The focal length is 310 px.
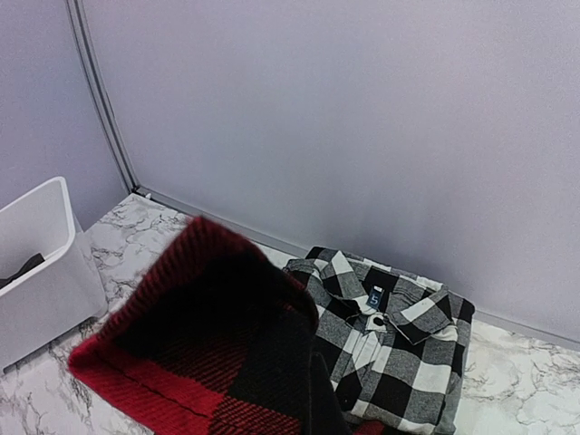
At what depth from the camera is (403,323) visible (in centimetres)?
32.2

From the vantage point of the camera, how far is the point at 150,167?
2.300 ft

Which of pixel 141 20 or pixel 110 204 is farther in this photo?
pixel 110 204

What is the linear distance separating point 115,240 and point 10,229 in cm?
24.3

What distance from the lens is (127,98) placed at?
0.59 metres

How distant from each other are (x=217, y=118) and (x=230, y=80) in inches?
3.10

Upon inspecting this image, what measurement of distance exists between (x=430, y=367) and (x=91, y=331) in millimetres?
513

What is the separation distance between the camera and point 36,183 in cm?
55.9

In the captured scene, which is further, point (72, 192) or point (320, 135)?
point (72, 192)

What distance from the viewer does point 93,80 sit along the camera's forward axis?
1.953 feet

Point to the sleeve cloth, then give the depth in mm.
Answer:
[208, 353], 78 mm

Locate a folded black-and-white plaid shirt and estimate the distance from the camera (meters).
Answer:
(394,350), 0.302 meters

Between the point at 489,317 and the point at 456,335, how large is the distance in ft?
0.52

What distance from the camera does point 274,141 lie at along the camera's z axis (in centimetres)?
45.7

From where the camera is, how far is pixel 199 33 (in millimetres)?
402

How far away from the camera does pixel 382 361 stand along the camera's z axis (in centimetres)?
29.1

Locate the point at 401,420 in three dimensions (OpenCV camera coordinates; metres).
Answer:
(0.118, 0.203, 0.246)

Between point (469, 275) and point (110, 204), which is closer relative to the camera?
point (469, 275)

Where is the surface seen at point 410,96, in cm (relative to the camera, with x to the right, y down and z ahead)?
(14.1, -13.1, 31.0)
